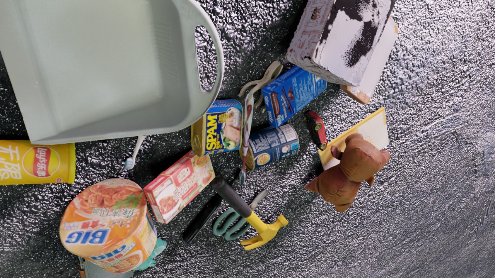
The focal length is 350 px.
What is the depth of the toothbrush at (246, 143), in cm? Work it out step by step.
Edge pixels: (250, 92), (240, 184)
True size across the line of sight ~ 17.6 cm
Size in pixels = sqrt((250 - 240)**2 + (184 - 92)**2) = 93 px
Depth = focal length * true size / size in pixels = 350 * 17.6 / 93 = 66.2 cm
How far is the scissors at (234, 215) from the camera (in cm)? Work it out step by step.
Edge pixels: (213, 234), (268, 191)
True size across the line of sight ~ 16.8 cm
Size in pixels = sqrt((268 - 213)**2 + (234 - 191)**2) = 70 px
Depth = focal length * true size / size in pixels = 350 * 16.8 / 70 = 84.0 cm
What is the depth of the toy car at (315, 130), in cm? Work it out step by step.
Edge pixels: (310, 110), (323, 150)
True size across the line of sight ~ 9.6 cm
Size in pixels = sqrt((323 - 310)**2 + (150 - 110)**2) = 42 px
Depth = focal length * true size / size in pixels = 350 * 9.6 / 42 = 80.0 cm
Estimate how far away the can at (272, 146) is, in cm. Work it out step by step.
Edge pixels: (245, 159), (298, 139)
True size across the line of sight ~ 11.9 cm
Size in pixels = sqrt((298 - 245)**2 + (159 - 139)**2) = 57 px
Depth = focal length * true size / size in pixels = 350 * 11.9 / 57 = 73.1 cm
